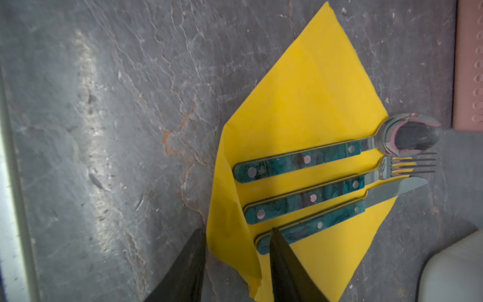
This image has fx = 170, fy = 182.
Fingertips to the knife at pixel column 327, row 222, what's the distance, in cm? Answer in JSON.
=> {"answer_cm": 9.3}
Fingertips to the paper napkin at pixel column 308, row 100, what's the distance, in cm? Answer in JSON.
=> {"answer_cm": 10.9}
